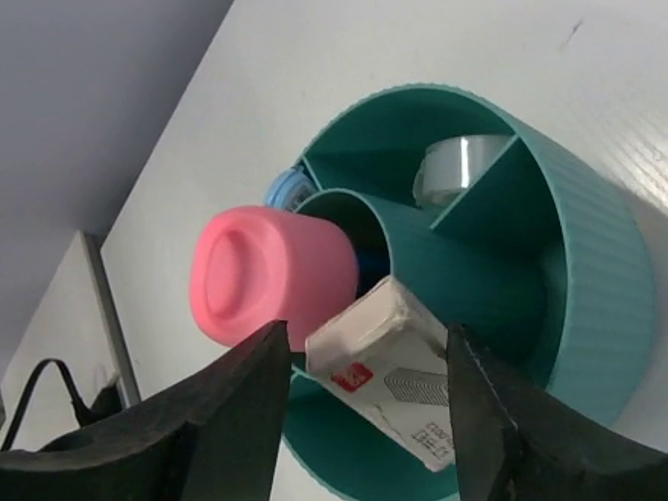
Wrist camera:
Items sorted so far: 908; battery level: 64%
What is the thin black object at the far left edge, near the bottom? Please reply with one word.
Cable
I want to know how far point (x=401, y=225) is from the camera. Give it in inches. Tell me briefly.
That's 7.1 inches.
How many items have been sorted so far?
So far, 908 items have been sorted.
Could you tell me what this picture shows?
A dark gripper holds a small white box over a round teal organiser with compartments, which also holds a pink object and a roll of tape, on a white surface.
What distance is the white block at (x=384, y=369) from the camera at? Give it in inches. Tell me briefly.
Approximately 5.8 inches.
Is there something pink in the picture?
Yes, there is.
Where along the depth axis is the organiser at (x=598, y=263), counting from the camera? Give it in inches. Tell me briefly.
Estimated at 6.5 inches.
